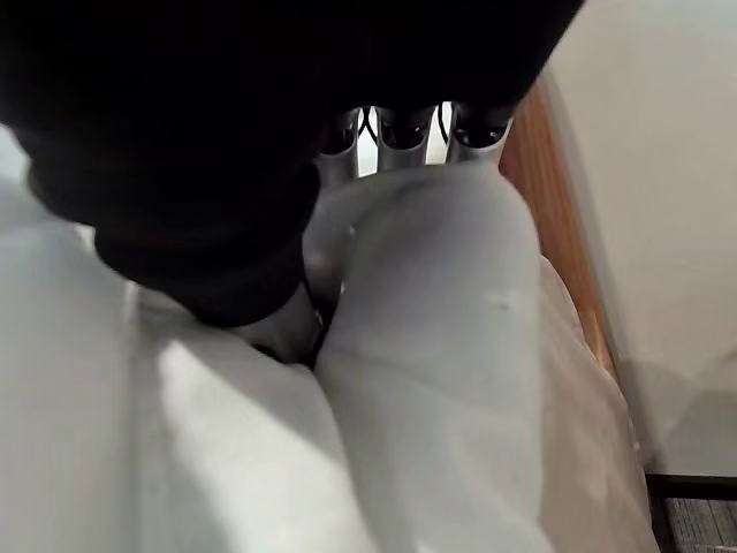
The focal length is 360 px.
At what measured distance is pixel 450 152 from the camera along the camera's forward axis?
136 millimetres

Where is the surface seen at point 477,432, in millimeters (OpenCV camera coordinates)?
(25, 28, 73)

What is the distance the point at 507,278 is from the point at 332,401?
2.13 inches

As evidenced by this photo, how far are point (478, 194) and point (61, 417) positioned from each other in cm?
11.8

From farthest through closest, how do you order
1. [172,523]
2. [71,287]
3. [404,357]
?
1. [71,287]
2. [404,357]
3. [172,523]

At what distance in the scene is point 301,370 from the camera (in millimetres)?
79

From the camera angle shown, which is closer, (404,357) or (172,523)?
(172,523)

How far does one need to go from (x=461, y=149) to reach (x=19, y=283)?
0.488 ft

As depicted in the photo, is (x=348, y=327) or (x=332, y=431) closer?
(x=332, y=431)

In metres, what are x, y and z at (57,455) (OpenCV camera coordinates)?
(-0.070, 0.038, 0.086)

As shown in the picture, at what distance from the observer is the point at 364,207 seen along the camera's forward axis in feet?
0.320

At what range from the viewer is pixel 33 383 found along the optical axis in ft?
0.314

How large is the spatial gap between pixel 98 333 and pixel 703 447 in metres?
0.226

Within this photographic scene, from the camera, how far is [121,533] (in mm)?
65

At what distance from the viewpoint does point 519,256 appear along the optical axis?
94mm

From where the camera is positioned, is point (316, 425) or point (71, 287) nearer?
point (316, 425)

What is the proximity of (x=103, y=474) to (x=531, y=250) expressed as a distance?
0.351ft

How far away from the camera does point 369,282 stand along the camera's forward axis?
0.091 meters

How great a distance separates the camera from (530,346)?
0.088m

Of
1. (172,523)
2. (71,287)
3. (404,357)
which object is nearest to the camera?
(172,523)

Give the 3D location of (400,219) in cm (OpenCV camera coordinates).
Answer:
(1.2, -1.9, 9.1)

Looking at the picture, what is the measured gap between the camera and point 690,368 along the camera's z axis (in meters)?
0.168

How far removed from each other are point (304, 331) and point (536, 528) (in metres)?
0.060
